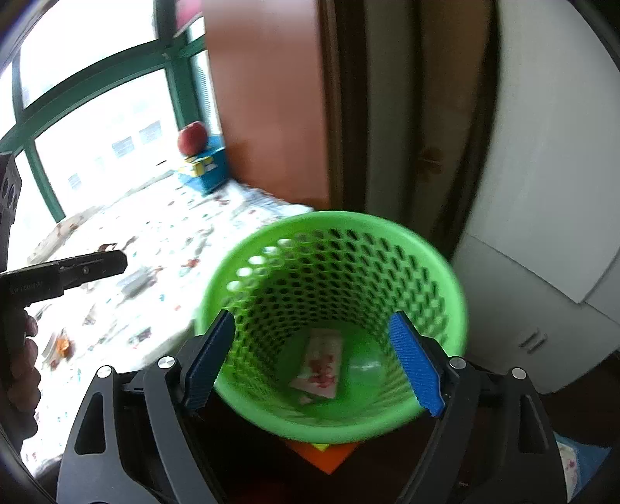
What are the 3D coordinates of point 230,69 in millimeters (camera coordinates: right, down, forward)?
(-147, -324, 320)

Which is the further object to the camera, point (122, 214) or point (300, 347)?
point (122, 214)

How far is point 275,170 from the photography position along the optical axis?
1.357ft

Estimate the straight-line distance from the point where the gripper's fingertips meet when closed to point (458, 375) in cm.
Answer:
8.3

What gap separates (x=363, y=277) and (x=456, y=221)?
0.488m

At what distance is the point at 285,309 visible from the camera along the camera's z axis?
37.9cm

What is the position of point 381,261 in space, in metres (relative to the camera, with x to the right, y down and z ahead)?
(0.096, 0.015, 0.324)

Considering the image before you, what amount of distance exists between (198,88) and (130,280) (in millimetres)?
775

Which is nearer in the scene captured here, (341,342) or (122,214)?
(341,342)

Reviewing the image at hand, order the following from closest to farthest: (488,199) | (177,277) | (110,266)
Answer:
(110,266) → (177,277) → (488,199)

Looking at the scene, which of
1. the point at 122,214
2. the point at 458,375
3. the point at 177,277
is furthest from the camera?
the point at 122,214

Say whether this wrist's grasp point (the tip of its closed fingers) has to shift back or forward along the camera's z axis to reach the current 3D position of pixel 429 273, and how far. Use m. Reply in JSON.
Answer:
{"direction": "forward", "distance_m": 0.128}

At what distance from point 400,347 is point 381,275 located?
9.55 inches

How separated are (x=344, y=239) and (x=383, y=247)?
0.055m

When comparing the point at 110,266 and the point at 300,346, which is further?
the point at 300,346

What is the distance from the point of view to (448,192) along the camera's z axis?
21.16 inches

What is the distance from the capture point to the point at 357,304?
15.80 inches

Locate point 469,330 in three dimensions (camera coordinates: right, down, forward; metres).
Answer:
(0.485, 0.246, 0.589)

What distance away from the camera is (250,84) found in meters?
0.317

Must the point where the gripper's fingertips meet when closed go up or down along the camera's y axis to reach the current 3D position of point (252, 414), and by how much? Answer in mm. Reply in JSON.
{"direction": "down", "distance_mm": 86}

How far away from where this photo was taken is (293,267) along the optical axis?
0.348 metres

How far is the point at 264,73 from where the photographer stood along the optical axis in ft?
0.938

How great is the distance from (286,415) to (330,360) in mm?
222

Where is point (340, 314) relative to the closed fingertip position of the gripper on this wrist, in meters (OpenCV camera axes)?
(0.050, 0.083, 0.304)

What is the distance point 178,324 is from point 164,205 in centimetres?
40.3

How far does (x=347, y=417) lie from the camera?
0.313 meters

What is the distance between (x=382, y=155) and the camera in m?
0.419
